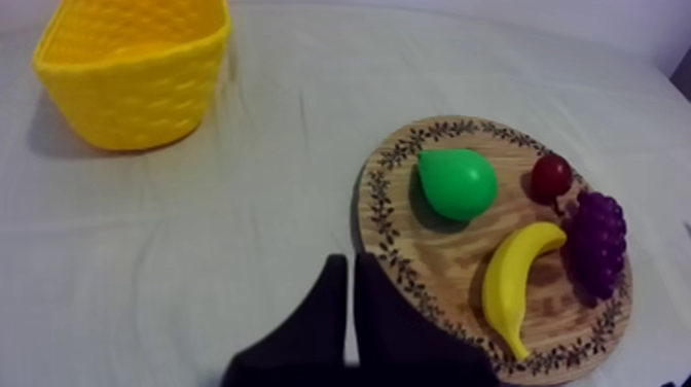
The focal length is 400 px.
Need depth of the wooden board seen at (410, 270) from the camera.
around 32.7 centimeters
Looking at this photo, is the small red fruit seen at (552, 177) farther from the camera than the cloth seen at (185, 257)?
yes
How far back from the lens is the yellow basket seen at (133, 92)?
around 29.1 centimeters
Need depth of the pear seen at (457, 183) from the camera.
around 33.9 centimeters
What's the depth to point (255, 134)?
around 41.0 centimeters
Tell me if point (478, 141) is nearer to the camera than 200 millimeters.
no
